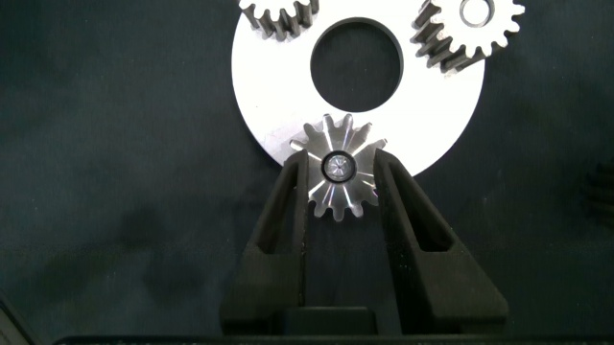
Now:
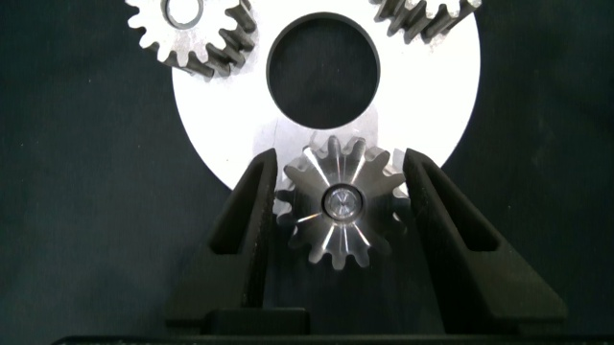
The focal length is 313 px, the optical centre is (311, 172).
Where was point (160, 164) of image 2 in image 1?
[197, 86]
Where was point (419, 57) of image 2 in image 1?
[433, 81]
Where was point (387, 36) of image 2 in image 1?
[414, 56]
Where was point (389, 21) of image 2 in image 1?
[420, 45]
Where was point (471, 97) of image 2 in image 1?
[458, 129]
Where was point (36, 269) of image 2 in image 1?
[55, 133]
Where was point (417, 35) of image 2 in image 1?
[438, 64]
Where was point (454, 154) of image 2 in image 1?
[430, 169]
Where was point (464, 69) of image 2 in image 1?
[461, 106]
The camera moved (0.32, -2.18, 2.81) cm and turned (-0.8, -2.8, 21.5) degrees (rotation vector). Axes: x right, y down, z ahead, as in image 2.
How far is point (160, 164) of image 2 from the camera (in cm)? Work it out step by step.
In image 1: (197, 86)
Lens distortion: small
With the camera's turn undone = (197, 86) rotated by (0.8, 2.8, -21.5) degrees = (190, 127)
Disparity in y = 127 - 164 = -37 px
Pixels from centre = 127 - 172 = -45 px
Depth = (focal length * move down - pixels from centre * move ahead) / disparity = (313 * (-2.18) - (-45) * 2.81) / (-37) = (-682.34 - (-126.45)) / (-37) = -555.89 / (-37) = 15.0 cm
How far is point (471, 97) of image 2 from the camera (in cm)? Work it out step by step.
In image 1: (458, 129)
Lens distortion: small
With the camera's turn undone = (458, 129) rotated by (0.8, 2.8, -21.5) degrees = (449, 68)
Disparity in y = 68 - 97 = -29 px
Pixels from centre = 68 - 172 = -104 px
Depth = (focal length * move down - pixels from centre * move ahead) / disparity = (313 * (-2.18) - (-104) * 2.81) / (-29) = (-682.34 - (-292.24)) / (-29) = -390.1 / (-29) = 13.5 cm
